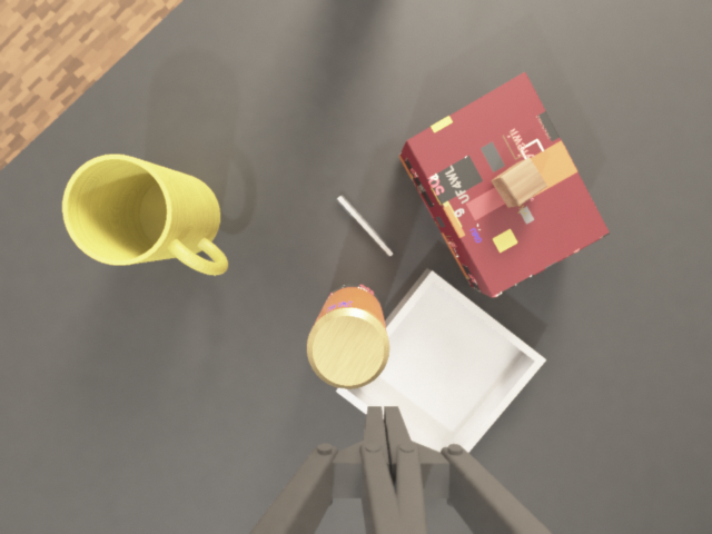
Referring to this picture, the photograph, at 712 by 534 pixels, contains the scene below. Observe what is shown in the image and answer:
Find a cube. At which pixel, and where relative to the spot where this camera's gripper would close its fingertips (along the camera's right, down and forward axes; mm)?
(520, 183), offset (104, -120, 127)

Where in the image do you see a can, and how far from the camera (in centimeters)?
(349, 338), 26.7 centimeters

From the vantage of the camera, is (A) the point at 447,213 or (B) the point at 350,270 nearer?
(A) the point at 447,213

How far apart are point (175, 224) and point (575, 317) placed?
356 millimetres

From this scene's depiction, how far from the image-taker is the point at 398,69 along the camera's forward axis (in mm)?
382

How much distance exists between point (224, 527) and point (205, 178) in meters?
0.341

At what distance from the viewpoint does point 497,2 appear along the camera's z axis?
376mm

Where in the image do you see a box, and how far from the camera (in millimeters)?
(476, 207), 325 millimeters

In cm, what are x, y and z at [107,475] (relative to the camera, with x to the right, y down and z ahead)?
(-24.5, 20.5, 41.9)

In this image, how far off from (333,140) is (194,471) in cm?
34.5

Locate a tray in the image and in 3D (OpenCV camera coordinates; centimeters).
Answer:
(446,366), at (8.5, 9.4, 40.1)

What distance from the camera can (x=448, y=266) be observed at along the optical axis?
0.397 metres

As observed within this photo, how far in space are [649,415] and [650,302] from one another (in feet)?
0.358

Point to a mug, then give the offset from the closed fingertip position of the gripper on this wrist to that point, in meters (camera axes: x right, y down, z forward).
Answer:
[135,214], offset (-0.210, -0.109, 0.213)

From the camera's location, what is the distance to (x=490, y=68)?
0.381 metres

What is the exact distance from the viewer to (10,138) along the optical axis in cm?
118.2

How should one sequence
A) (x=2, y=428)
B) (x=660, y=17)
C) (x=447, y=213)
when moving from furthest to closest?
(x=2, y=428) > (x=660, y=17) > (x=447, y=213)

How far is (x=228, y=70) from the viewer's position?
385mm

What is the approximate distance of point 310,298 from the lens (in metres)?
0.401

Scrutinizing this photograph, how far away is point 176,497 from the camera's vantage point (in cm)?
42.0

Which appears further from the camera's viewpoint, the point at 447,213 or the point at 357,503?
the point at 357,503

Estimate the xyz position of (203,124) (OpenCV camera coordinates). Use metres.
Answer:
(-0.140, -0.131, 0.389)
